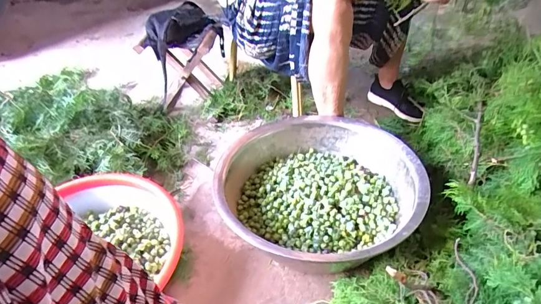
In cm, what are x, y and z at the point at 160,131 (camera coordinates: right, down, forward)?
(-33.2, -6.3, 109.1)

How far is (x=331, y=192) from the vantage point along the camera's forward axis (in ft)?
2.758

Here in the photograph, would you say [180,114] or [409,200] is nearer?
[409,200]

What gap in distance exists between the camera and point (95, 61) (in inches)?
69.45

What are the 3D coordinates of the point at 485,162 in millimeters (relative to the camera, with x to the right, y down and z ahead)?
(515, 26, 866)

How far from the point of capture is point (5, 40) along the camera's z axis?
171.2 cm

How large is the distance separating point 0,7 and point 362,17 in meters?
1.874

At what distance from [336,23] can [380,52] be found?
0.454m

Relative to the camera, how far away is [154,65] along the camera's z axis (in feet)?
5.663

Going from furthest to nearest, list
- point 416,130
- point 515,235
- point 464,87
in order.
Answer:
point 416,130
point 464,87
point 515,235

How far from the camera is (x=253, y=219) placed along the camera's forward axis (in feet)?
2.691

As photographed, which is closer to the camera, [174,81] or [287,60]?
[287,60]

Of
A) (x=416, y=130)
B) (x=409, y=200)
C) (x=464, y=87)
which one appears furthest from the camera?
(x=416, y=130)

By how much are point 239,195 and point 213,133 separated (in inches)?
12.72

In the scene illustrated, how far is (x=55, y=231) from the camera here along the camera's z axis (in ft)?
0.696

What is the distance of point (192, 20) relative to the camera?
1.125 m

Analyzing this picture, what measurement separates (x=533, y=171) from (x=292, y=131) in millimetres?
553

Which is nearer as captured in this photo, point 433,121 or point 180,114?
point 433,121

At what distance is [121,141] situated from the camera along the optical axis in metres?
0.961

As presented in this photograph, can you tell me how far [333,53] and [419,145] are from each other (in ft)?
1.386

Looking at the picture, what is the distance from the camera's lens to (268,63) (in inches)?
40.09

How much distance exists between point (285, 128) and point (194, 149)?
1.000ft

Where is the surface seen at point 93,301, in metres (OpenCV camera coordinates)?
(-0.111, 0.093, 0.226)
